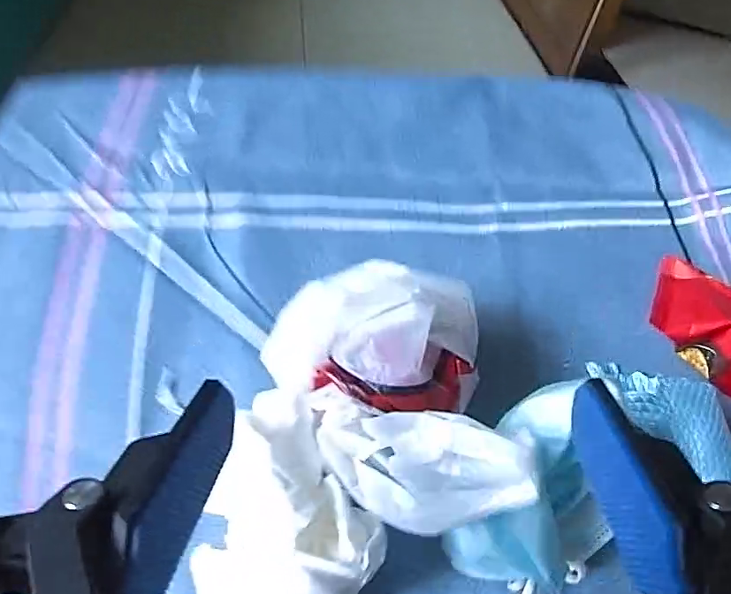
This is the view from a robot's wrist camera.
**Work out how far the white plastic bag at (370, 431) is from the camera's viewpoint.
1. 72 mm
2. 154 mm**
2. 154 mm

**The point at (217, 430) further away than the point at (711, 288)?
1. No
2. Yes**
1. No

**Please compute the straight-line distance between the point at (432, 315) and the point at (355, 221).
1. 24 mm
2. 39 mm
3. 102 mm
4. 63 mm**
3. 102 mm

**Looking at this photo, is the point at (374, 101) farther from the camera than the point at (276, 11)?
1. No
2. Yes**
1. No

